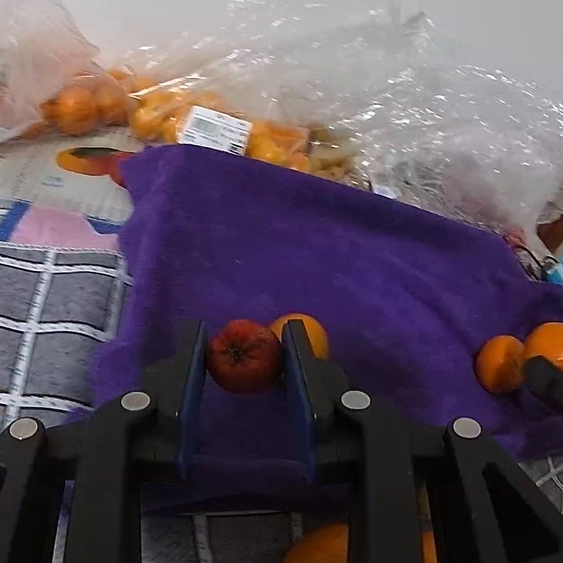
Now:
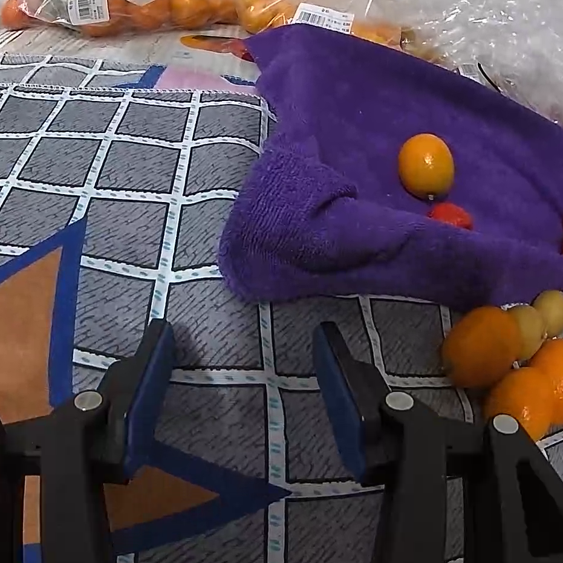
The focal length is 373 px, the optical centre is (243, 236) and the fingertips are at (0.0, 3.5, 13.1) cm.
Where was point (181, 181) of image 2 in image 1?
[21, 376]
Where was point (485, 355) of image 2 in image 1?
out of view
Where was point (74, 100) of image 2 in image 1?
out of view
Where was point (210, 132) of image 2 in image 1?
[55, 314]
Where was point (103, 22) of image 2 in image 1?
out of view
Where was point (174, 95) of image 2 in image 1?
[28, 252]
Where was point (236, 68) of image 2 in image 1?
[108, 200]
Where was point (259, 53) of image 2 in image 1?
[132, 184]
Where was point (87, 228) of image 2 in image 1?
out of view
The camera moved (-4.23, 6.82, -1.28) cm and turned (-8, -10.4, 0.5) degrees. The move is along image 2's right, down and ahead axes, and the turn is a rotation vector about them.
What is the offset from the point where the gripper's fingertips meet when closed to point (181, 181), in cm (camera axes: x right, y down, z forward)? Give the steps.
Match in image 1: (21, 376)
Lens distortion: too large to triangulate
Depth ≈ 16.9 cm
Right of the camera = (x - centre x) × depth / focal length = (181 - 243) × 16.9 / 373 = -2.8 cm
Down from the camera = (y - centre y) × depth / focal length = (181 - 236) × 16.9 / 373 = -2.5 cm
Offset = (right, down, depth) - fingertips = (-2.8, -2.5, 16.9) - (0.0, 3.5, 13.1) = (-2.8, -6.0, 3.8) cm
Would closing now pinch that exact spot? no
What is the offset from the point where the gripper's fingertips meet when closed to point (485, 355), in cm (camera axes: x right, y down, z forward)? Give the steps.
Match in image 1: out of view, so can't triangulate
Depth ≈ 11.2 cm
Right of the camera ≈ 9.0 cm
Down from the camera ≈ 4.4 cm
Offset = (right, down, depth) - fingertips = (9.0, 4.4, 11.2) - (0.0, 3.5, 13.1) = (9.0, 0.9, -1.9) cm
Would closing now pinch that exact spot? no
